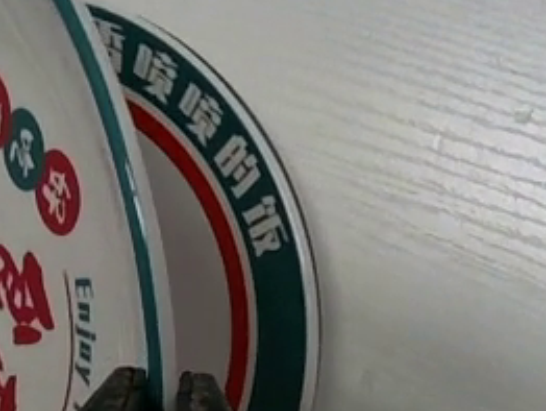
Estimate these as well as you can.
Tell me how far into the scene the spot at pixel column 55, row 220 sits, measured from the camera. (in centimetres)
16.3 centimeters.

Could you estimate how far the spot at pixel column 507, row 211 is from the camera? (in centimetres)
22.4 centimeters.

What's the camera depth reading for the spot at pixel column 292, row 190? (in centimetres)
23.7 centimeters.

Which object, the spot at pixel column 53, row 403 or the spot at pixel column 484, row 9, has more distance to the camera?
The spot at pixel column 484, row 9.

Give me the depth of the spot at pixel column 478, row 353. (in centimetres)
22.3 centimeters.

